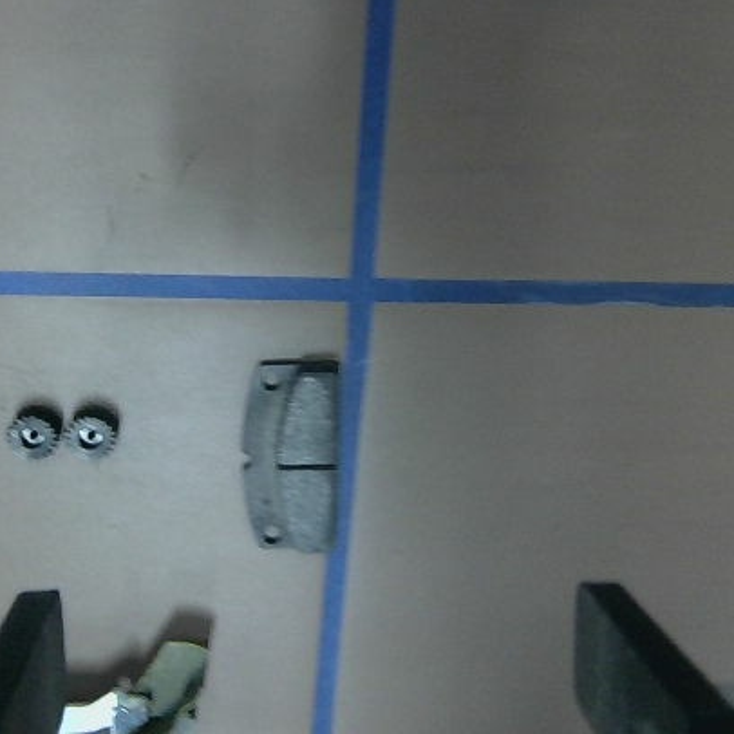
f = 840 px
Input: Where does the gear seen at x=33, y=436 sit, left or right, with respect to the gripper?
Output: From the hand's current position, the gear seen at x=33, y=436 is to the left.
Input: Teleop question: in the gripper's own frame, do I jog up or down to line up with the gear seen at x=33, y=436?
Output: For pointing at the gear seen at x=33, y=436, the required vertical shift in the end effector's frame is down.
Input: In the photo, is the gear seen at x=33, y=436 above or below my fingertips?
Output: The gear seen at x=33, y=436 appears above the fingertips in the photo.
